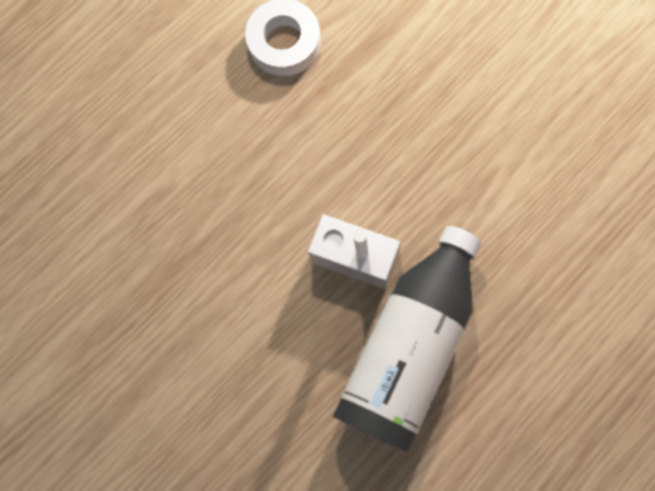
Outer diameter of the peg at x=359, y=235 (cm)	1.0
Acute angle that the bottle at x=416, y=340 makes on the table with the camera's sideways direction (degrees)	64
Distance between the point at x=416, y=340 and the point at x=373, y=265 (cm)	7.1
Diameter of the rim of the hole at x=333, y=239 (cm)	1.6
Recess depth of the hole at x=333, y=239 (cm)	0.4
